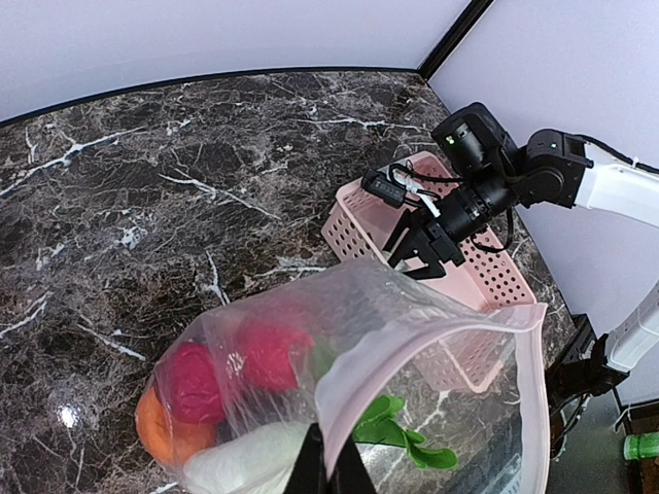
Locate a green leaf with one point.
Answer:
(404, 440)

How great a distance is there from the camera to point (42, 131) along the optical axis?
1.213 feet

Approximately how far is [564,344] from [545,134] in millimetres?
484

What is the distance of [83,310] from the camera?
0.32 m

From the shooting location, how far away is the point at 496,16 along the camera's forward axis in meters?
0.62

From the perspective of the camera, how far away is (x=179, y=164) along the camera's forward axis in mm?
434

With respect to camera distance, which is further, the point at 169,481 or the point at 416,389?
the point at 416,389

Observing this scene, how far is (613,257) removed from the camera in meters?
0.58

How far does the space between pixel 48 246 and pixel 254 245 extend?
256mm

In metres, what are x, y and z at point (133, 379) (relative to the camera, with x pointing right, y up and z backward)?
(-0.193, -0.134, -0.312)

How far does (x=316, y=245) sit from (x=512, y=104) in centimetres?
58.7

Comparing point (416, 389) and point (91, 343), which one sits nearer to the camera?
point (91, 343)

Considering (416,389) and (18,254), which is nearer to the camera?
(18,254)

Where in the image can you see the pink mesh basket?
[494, 288]

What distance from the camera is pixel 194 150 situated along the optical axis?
450 millimetres

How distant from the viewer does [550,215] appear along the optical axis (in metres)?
0.68

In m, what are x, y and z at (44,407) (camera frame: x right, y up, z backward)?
(-0.284, -0.163, -0.260)

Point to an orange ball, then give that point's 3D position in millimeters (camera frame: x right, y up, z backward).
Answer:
(158, 432), at (-140, -158, -253)

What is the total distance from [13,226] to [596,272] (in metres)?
1.03

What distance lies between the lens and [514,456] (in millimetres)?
433
